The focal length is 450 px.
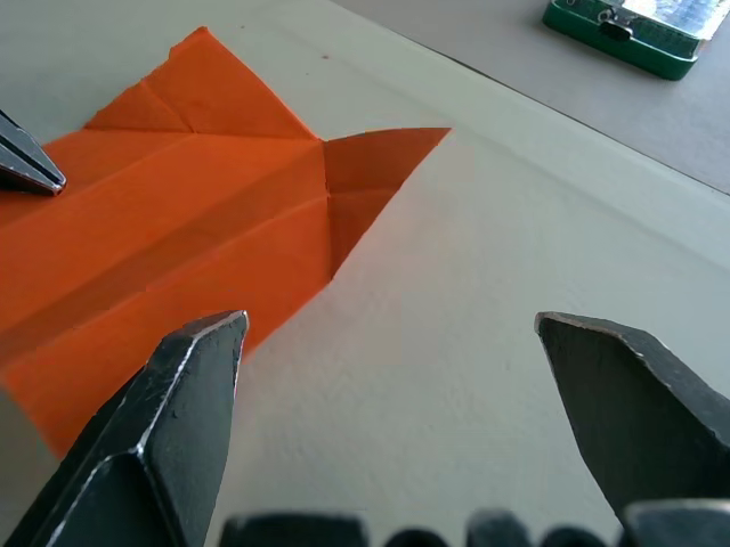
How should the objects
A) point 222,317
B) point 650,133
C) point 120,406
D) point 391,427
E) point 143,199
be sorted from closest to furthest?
1. point 120,406
2. point 222,317
3. point 391,427
4. point 143,199
5. point 650,133

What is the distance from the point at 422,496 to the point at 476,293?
7.4cm

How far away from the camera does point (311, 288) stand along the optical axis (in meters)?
0.162

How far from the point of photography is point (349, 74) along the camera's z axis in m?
0.232

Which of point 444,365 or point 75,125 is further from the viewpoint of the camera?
point 75,125

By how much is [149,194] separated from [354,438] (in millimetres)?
120

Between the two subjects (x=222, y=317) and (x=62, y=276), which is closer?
(x=222, y=317)

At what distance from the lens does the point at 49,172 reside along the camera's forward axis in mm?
162

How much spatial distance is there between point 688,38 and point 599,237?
168 mm

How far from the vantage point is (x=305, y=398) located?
0.455ft

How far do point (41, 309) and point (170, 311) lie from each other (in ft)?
0.132

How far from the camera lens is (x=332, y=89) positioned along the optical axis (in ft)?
0.728

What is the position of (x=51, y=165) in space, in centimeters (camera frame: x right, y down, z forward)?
(-11.6, -3.9, 16.3)

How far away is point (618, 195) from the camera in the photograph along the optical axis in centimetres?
20.8

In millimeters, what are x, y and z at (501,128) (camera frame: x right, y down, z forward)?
(69, -72, 225)

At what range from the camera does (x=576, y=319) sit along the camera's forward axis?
9.3 centimetres

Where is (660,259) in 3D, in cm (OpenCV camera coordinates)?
(12.4, -0.5, 18.5)

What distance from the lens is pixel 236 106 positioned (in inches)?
7.94

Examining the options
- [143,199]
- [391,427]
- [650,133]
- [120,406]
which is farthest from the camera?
[650,133]

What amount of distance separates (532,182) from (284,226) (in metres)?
0.115

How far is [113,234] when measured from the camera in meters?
0.162

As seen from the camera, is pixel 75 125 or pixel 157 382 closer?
pixel 157 382

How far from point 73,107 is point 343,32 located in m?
0.148
